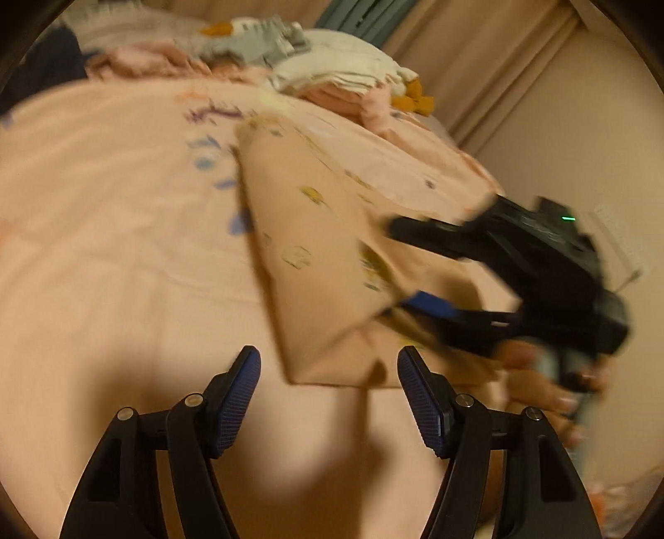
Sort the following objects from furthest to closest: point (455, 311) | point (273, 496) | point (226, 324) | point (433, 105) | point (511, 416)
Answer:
point (433, 105) > point (455, 311) > point (226, 324) > point (273, 496) > point (511, 416)

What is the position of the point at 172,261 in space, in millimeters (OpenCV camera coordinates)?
(-93, -14, 128)

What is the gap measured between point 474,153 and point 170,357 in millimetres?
1939

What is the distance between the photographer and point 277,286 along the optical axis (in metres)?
0.14

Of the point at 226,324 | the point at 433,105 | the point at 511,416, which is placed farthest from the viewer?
the point at 433,105

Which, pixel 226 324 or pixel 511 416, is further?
pixel 226 324

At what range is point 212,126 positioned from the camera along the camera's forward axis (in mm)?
250

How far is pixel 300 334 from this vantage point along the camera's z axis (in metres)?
0.13

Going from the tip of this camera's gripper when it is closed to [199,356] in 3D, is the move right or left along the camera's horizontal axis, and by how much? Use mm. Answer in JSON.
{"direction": "left", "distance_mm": 63}

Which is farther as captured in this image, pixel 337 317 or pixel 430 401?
pixel 337 317

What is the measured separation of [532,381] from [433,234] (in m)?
0.11

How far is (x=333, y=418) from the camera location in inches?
4.78

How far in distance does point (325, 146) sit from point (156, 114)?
0.25m

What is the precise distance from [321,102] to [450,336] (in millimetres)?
526

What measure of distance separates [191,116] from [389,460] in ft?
1.33

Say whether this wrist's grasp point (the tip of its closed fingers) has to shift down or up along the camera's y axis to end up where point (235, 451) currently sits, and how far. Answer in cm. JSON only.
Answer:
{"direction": "down", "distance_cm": 4.1}

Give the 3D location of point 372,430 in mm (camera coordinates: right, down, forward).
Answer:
(23, 83, 127)

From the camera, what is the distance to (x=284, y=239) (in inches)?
5.83

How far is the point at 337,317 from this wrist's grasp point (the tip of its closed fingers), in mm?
18

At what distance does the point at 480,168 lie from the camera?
72.3cm

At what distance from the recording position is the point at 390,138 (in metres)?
0.55

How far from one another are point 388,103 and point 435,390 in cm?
57.5

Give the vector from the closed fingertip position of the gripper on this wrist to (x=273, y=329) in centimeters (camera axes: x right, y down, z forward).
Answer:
(-3.2, -1.0, 0.6)

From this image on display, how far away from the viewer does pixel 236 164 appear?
0.22 metres

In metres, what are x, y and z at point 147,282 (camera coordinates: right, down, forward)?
(-0.099, -0.001, 0.113)

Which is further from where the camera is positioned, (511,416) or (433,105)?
(433,105)

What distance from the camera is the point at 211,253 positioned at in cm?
14.5
